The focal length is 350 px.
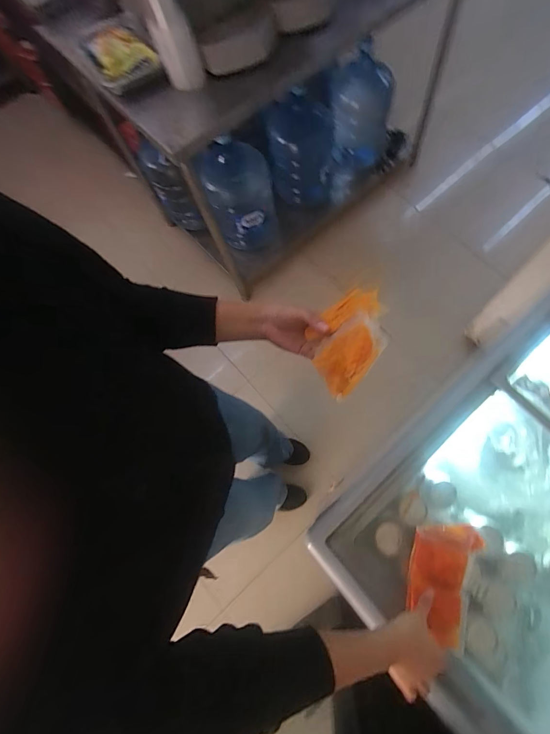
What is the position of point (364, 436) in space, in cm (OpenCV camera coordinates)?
(40.9, 30.0, 146.8)

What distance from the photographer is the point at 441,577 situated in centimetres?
53.3

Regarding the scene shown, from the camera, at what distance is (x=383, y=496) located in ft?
1.95

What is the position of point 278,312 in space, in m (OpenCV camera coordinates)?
(0.012, -0.071, 0.460)

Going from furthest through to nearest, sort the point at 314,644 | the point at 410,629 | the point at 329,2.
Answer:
the point at 329,2, the point at 410,629, the point at 314,644

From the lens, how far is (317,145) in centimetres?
144.1

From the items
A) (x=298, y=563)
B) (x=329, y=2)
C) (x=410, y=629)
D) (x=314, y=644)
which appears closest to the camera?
(x=314, y=644)

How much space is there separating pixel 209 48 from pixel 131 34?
25.3cm

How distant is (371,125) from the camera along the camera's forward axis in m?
1.57

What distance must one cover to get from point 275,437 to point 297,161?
3.857ft

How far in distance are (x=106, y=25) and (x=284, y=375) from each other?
4.145ft

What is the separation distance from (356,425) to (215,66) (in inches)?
51.11

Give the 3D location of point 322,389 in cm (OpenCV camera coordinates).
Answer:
(24.1, 10.2, 156.7)

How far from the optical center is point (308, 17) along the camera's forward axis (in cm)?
95.4

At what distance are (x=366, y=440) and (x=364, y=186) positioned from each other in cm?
131.6

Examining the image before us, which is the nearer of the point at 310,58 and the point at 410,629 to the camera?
the point at 410,629

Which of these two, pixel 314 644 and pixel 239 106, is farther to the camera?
pixel 239 106

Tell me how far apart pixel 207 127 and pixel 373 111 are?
2.950 feet

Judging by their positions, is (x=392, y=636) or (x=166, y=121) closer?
(x=392, y=636)

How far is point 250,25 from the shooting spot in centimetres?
91.6

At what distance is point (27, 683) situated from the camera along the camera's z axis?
32.8cm

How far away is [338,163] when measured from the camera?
174.4 cm

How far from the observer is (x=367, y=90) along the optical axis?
1417 millimetres
